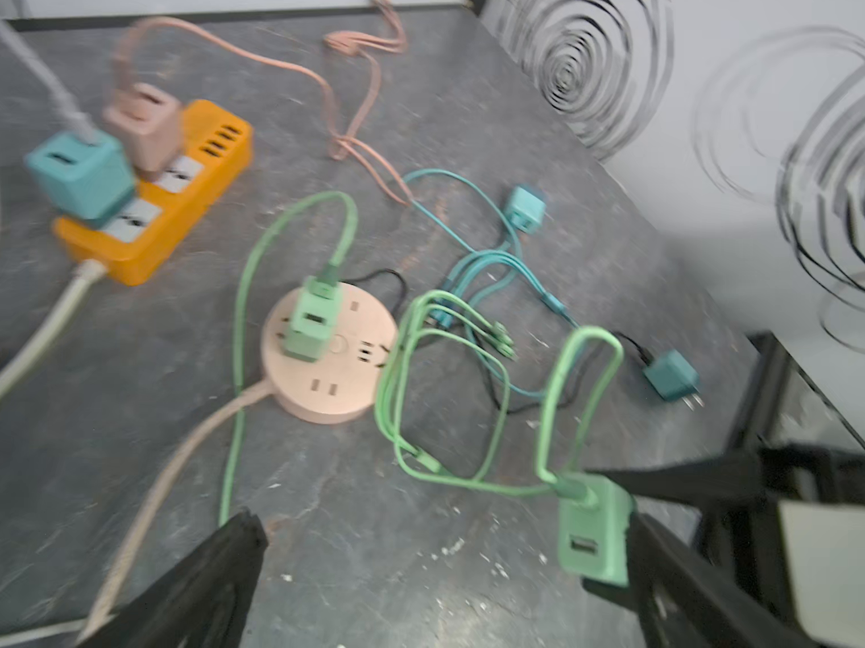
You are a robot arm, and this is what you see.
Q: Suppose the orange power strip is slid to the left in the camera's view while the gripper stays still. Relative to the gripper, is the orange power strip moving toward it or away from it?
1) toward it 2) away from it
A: 2
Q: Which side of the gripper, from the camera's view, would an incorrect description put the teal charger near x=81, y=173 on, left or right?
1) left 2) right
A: 2
